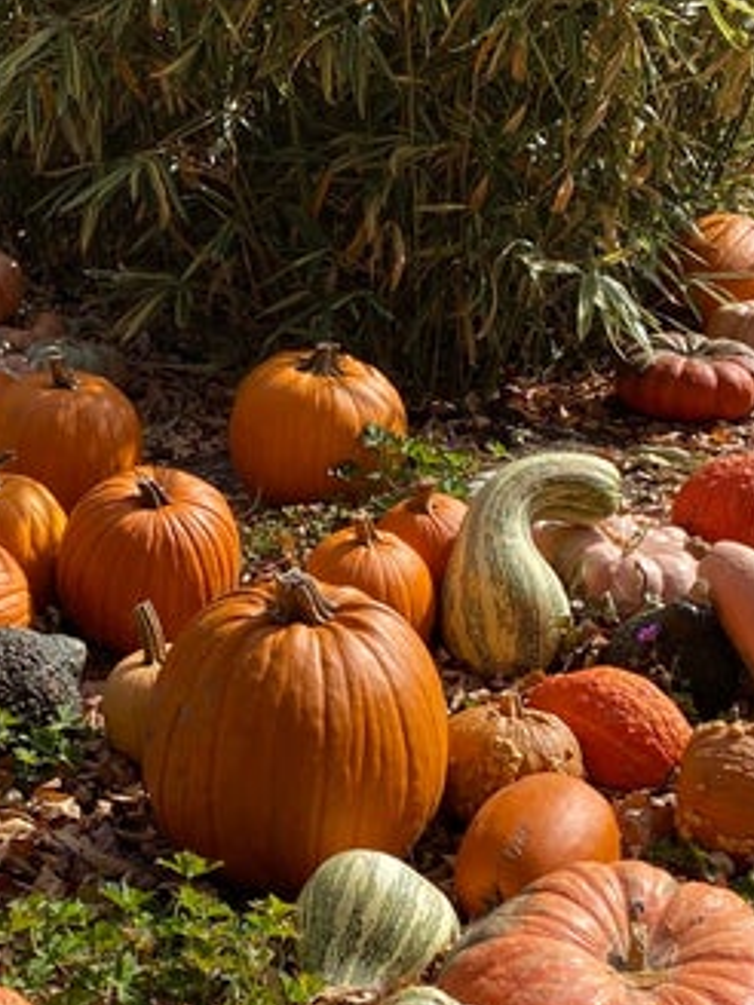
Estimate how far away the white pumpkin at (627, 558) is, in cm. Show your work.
Edges: (551, 566), (696, 552)
Actual span ~ 31.8 cm
Apparent span = sqrt((696 - 551)**2 + (566 - 552)**2) = 146 px
Focal length ~ 1620 px
Depth = focal length * actual span / apparent span = 1620 * 31.8 / 146 = 352.8 cm
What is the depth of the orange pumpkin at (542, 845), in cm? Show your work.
Edges: (453, 877), (615, 812)
Actual span ~ 28.8 cm
Apparent span = sqrt((615 - 453)**2 + (877 - 812)**2) = 175 px
Depth = focal length * actual span / apparent span = 1620 * 28.8 / 175 = 266.6 cm
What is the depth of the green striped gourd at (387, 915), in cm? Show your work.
Edges: (295, 921), (460, 922)
Actual span ~ 25.2 cm
Apparent span = sqrt((460 - 295)**2 + (922 - 921)**2) = 165 px
Depth = focal length * actual span / apparent span = 1620 * 25.2 / 165 = 247.4 cm
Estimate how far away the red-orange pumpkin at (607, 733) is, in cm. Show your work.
Edges: (575, 670), (666, 785)
Actual span ~ 27.6 cm
Apparent span = sqrt((666 - 575)**2 + (785 - 670)**2) = 147 px
Depth = focal length * actual span / apparent span = 1620 * 27.6 / 147 = 304.2 cm
